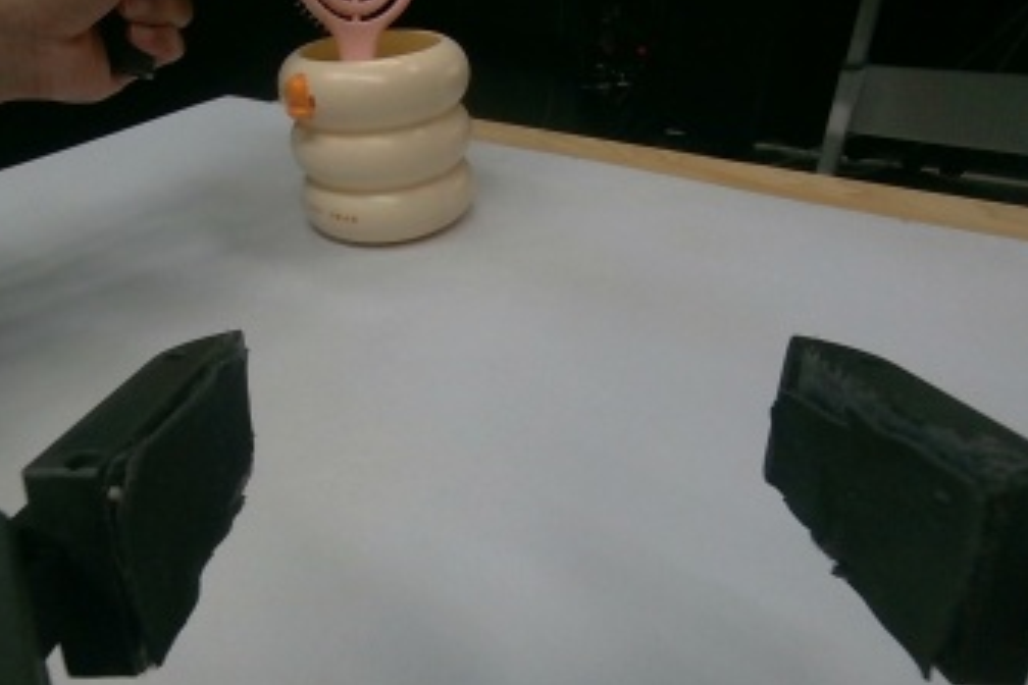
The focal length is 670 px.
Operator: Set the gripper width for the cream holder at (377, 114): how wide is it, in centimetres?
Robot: approx. 9.6 centimetres
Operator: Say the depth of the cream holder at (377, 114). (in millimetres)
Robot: approx. 329 millimetres
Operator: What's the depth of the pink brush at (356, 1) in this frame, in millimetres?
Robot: approx. 343 millimetres
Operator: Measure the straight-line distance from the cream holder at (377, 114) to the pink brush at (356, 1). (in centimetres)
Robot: approx. 6.6 centimetres
